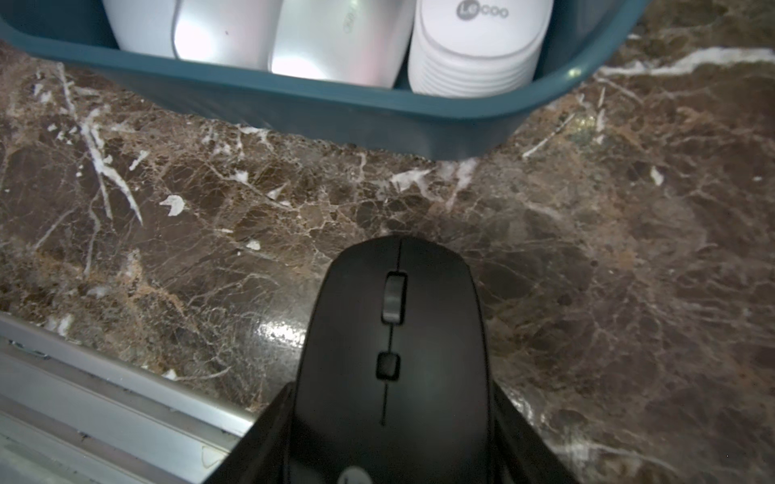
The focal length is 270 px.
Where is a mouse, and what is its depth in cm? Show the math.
Position in the image: (391, 419)
Edges: (300, 359), (487, 359)
Size in pixels = 487 - 300 = 187 px
True size ≈ 5.0 cm
Depth = focal length * true size / size in pixels = 270 * 5.0 / 187 = 7.2 cm
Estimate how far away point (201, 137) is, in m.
0.163
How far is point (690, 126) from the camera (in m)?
0.127
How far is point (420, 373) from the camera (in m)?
0.070
